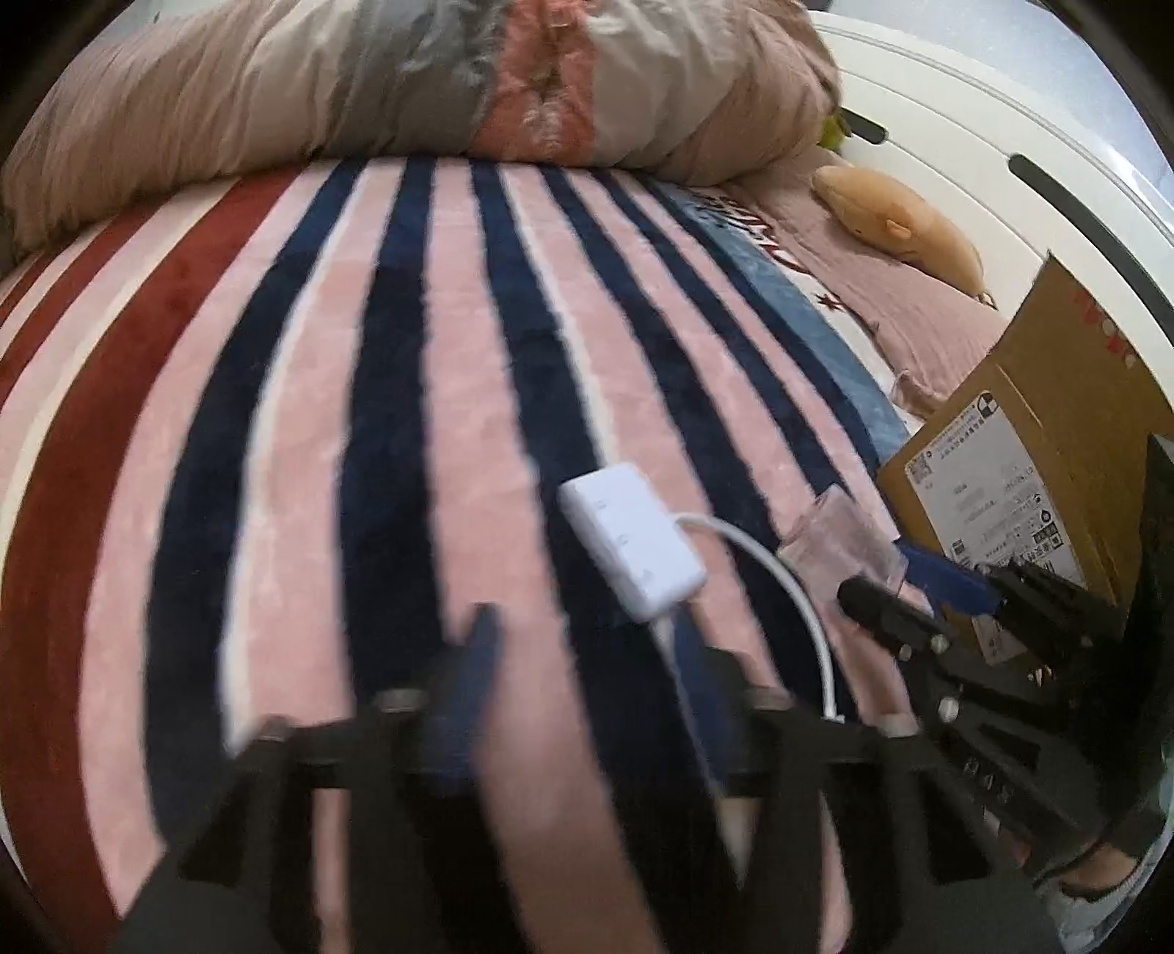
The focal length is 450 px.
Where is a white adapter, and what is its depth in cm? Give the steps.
Position in the image: (613, 508)
Edges: (594, 561), (669, 513)
Apparent span = sqrt((669 - 594)^2 + (561 - 513)^2) = 89 px
Actual span ≈ 3.1 cm
Distance from the camera = focal length * actual span / apparent span = 450 * 3.1 / 89 = 15.7 cm
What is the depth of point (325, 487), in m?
0.133
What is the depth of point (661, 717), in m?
0.125
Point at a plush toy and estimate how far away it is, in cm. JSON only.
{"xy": [870, 203], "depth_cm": 33.4}
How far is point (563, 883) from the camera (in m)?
0.088
